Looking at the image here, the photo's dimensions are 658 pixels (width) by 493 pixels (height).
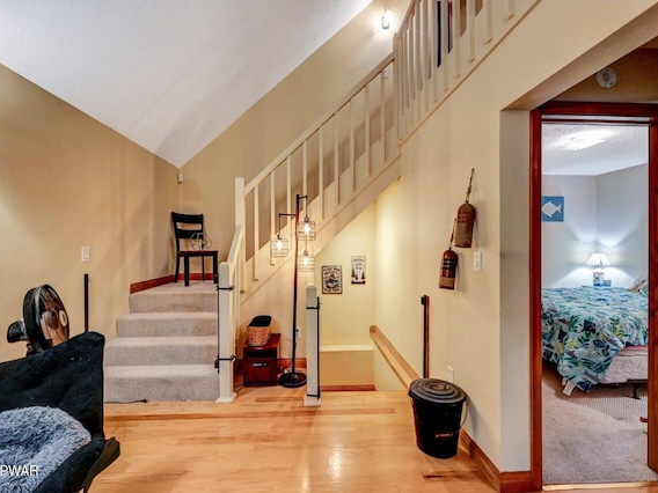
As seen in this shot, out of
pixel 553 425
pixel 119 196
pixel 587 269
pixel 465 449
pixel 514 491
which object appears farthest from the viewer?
pixel 587 269

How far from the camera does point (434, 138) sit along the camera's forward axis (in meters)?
2.48

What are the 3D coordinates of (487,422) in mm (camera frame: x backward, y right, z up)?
(-1800, 884, -989)

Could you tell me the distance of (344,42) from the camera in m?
4.52

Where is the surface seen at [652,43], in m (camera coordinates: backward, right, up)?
(-1.74, 1.74, 1.09)

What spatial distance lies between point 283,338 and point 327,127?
285cm

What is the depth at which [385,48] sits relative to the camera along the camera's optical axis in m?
4.59

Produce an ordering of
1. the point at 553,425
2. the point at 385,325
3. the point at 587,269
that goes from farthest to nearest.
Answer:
the point at 587,269 → the point at 385,325 → the point at 553,425

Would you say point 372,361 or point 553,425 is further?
point 372,361

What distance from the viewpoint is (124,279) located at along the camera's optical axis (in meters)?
3.24

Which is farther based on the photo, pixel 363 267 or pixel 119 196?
pixel 363 267

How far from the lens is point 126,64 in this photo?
8.15ft

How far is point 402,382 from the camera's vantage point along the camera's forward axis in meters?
3.11

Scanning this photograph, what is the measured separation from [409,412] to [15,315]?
9.28ft

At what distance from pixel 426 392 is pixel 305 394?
1150mm

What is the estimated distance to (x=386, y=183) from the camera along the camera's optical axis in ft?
11.2

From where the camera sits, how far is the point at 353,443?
2072 millimetres

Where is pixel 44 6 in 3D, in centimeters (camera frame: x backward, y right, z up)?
(-181, -164, 139)

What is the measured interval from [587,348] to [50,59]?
4.75m

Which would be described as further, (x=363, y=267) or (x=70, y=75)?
(x=363, y=267)

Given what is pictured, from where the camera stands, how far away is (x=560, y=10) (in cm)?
125

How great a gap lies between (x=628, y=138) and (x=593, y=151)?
1.44ft

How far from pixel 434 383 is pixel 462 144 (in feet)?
5.11
